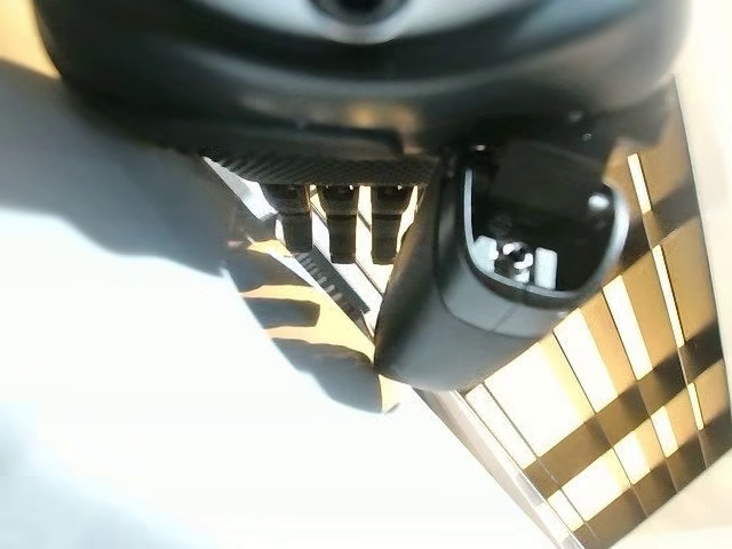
### The surface at (225,304) is less than 20 cm from camera, true? Reply YES or NO.
YES.

### What's the 3D distance the surface at (407,530) to the surface at (136,216)? Tell me briefly.
Roughly 11.0 cm in a straight line.

### Say whether the surface at (136,216) is located less than 20 cm from the camera that shot this. Reply YES or NO.
YES.

### What is the true 3D distance from the surface at (379,476) to the surface at (225,304)? Tell me briefly.
Best guess: 6.5 cm.

### Is the distance from the camera to the surface at (379,476) smaller than the distance from the camera to the surface at (602,267)? Reply YES or NO.
NO.

